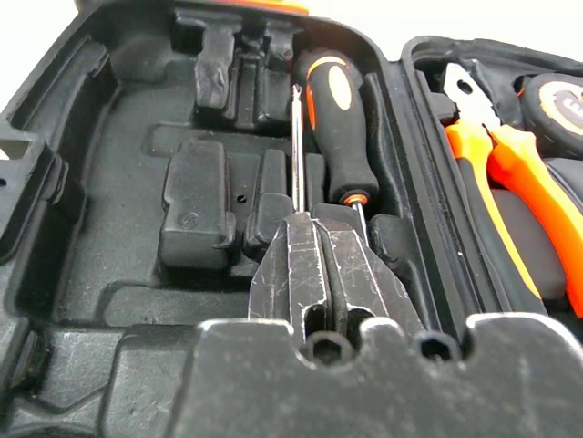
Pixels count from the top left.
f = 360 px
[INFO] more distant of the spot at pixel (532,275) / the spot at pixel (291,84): the spot at pixel (291,84)
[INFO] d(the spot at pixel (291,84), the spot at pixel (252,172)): 2.5 inches
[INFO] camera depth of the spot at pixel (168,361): 3.6 inches
